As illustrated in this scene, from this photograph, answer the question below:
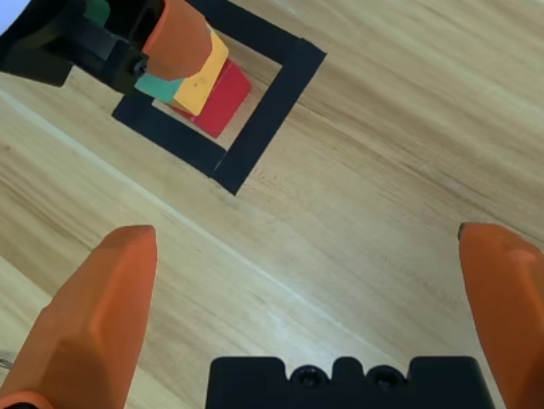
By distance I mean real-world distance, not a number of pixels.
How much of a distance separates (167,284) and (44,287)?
0.09 m

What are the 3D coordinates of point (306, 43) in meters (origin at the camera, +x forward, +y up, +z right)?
(0.323, 0.098, 0.022)

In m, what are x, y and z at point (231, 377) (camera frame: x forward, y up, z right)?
(0.081, -0.027, -0.006)

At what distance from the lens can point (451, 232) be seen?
28.9 centimetres

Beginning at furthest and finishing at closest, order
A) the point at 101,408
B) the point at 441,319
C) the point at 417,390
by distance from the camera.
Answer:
1. the point at 441,319
2. the point at 101,408
3. the point at 417,390

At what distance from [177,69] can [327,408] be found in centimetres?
16.4

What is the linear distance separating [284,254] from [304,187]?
0.135 ft

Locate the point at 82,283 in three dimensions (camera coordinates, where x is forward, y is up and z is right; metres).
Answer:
(0.111, -0.016, -0.039)

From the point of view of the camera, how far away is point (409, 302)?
0.29 metres

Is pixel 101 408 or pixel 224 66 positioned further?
pixel 224 66

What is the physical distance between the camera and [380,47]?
0.31m

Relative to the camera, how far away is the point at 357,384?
7.9 cm

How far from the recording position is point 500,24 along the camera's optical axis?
297 millimetres

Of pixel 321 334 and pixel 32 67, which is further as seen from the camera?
pixel 321 334

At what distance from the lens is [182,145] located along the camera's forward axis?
0.33 m

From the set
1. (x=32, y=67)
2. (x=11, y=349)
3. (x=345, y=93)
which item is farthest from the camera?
(x=11, y=349)

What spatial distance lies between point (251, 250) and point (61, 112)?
163 millimetres

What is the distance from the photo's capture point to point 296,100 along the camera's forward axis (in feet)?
1.05

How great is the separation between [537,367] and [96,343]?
8.7cm

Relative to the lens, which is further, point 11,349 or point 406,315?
point 11,349

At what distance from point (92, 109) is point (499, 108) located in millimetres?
254

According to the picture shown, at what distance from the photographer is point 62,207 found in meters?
0.35

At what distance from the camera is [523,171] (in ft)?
0.93
